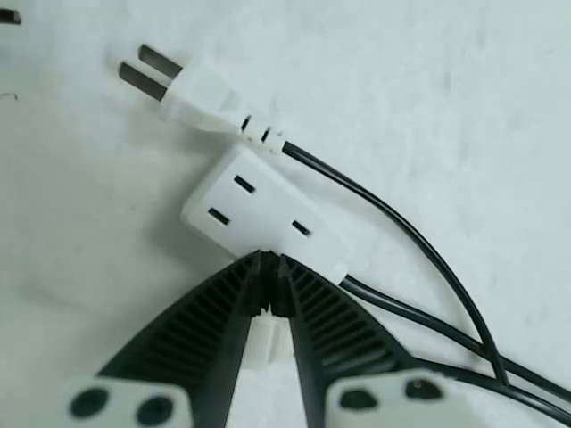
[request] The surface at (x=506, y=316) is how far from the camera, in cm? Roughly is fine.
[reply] I'd say 18 centimetres.
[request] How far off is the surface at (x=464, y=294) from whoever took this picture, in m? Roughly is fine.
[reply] I'd say 0.17 metres.
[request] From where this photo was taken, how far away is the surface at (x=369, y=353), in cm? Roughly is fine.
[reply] About 9 centimetres from the camera.
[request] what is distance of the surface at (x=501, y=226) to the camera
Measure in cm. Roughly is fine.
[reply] 18 centimetres or so.
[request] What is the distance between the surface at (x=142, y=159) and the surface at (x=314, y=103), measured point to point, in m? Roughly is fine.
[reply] ~0.06 metres
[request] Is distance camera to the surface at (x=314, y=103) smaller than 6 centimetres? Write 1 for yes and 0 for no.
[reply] 0
